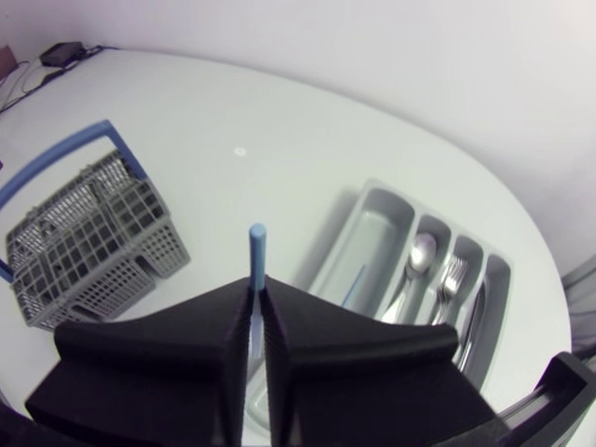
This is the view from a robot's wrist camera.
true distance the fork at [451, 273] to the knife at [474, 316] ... 8.2 centimeters.
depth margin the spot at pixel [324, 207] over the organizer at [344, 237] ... 8.5 centimeters.
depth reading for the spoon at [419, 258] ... 38.0 centimeters.
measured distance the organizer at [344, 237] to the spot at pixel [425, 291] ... 14.1 centimeters.
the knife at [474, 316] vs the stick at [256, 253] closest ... The stick.
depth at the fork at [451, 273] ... 38.3 centimeters.
